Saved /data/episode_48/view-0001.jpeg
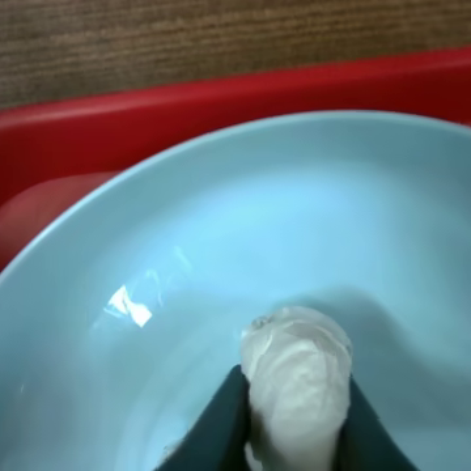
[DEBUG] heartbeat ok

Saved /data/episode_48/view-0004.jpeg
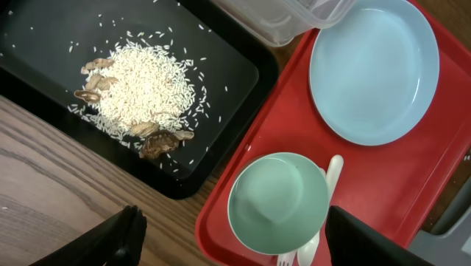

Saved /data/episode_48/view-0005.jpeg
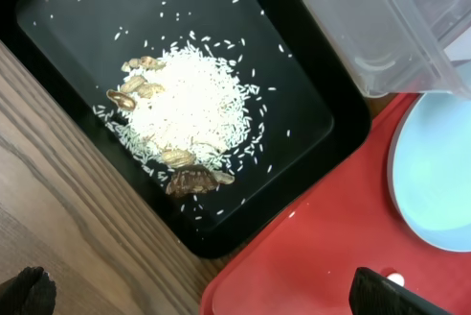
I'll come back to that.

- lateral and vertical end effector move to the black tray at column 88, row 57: left: 0.092 m, then up: 0.046 m
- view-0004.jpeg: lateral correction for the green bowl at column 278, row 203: right
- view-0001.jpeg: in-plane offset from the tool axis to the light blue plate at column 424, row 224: right: 0.032 m, then up: 0.030 m
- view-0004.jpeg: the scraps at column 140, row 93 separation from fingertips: 0.212 m
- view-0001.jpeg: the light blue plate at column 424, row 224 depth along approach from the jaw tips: 0.022 m
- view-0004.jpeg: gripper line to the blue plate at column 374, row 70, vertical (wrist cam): up: 0.009 m
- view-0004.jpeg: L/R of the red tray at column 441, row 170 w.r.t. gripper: right
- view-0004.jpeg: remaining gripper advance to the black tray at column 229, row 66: 0.215 m
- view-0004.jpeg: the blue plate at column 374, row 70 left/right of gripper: right
